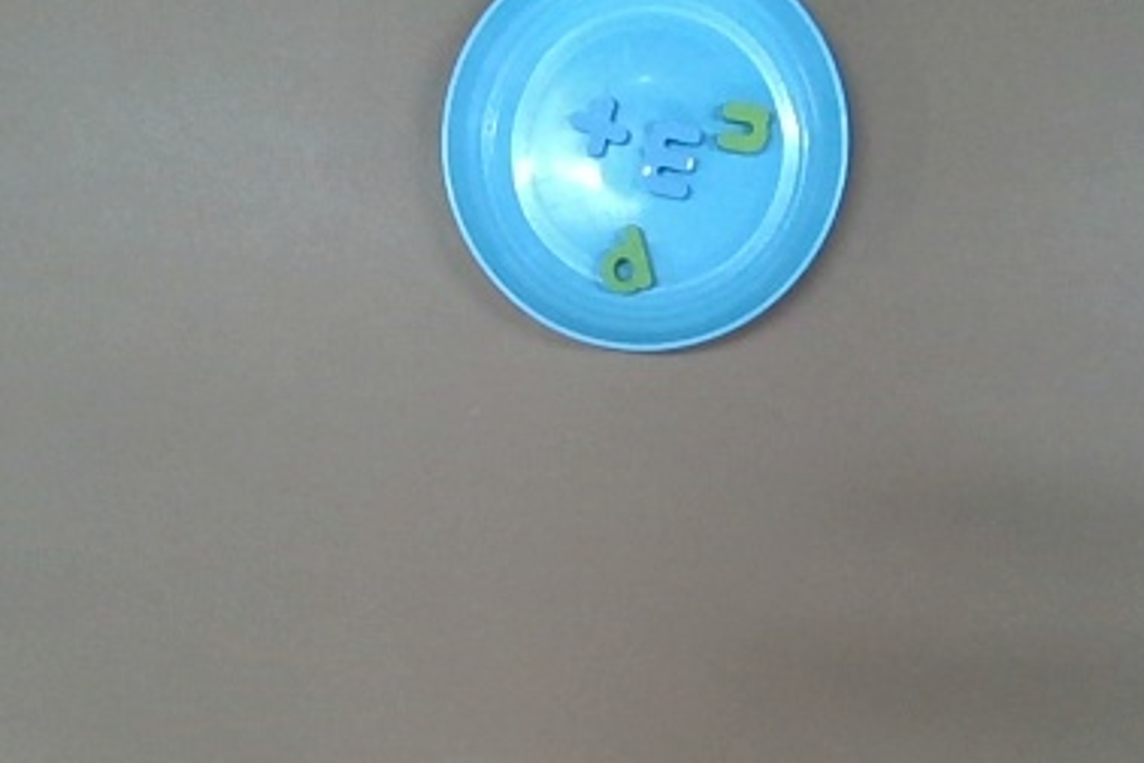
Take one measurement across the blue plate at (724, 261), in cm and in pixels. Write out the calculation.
Physical size ≈ 20.1 cm
Edges: (440, 140), (848, 140)
Size in pixels = 848 − 440 = 408 px
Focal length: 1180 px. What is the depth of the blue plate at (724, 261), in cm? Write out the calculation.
Distance = focal length × physical size ÷ size in pixels = 1180 × 20.1 ÷ 408 = 58.1 cm
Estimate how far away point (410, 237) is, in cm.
60.8
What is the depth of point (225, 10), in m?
0.592
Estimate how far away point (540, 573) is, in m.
0.637
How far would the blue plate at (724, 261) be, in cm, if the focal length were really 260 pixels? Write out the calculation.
Distance = focal length × physical size ÷ size in pixels = 260 × 20.1 ÷ 408 = 12.8 cm
